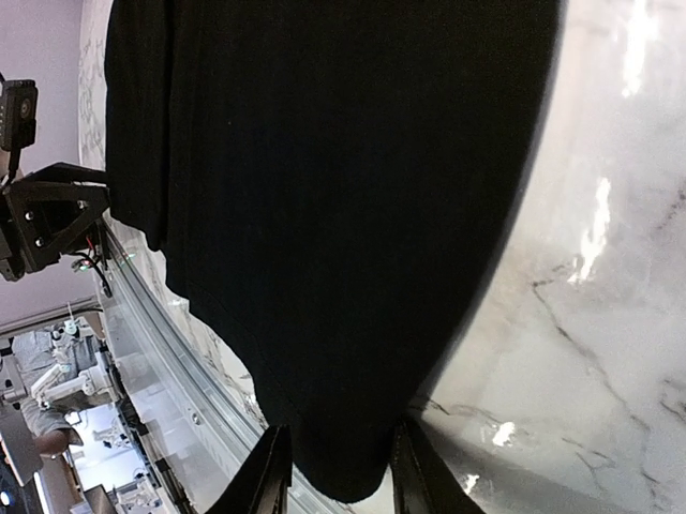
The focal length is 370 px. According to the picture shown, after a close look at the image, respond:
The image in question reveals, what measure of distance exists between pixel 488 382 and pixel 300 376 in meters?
0.063

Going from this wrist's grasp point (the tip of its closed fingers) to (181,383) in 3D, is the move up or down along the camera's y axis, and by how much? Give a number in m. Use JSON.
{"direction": "down", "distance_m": 0.053}

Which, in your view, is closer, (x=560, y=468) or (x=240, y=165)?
(x=560, y=468)

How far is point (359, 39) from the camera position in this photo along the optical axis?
75mm

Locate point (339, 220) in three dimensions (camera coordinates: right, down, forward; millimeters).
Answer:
(1, -8, 91)

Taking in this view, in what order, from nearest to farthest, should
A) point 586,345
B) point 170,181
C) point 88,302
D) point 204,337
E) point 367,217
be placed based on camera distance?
point 586,345 → point 367,217 → point 170,181 → point 204,337 → point 88,302

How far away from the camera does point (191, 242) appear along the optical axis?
15.6 centimetres

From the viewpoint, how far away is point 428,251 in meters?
0.076

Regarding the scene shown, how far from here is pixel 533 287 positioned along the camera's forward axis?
0.202 feet

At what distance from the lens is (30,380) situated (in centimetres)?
101.1

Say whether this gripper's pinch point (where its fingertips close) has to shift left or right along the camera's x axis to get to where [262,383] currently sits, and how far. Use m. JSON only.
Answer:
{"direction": "left", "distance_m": 0.029}

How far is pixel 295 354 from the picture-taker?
4.55 inches

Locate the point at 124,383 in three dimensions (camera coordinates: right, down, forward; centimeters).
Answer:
(-49.1, 30.4, 73.6)

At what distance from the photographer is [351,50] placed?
0.078 metres

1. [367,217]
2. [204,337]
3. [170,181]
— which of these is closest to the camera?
[367,217]

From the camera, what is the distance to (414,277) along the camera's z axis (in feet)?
0.261

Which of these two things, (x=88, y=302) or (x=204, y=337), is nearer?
(x=204, y=337)

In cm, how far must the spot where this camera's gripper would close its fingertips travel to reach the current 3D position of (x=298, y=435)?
3.4

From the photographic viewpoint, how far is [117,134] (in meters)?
0.208

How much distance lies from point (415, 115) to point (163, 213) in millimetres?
147

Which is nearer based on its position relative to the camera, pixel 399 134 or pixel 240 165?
pixel 399 134

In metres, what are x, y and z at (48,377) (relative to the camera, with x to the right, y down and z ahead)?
(-1.054, 0.455, 1.028)

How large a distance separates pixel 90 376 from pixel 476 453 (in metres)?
1.491

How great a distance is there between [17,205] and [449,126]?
27.5 cm

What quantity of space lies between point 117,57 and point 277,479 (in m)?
0.247

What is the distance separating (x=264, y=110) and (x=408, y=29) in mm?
52

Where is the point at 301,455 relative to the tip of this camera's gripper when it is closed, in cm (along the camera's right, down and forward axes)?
(-1.3, 2.3, 3.0)
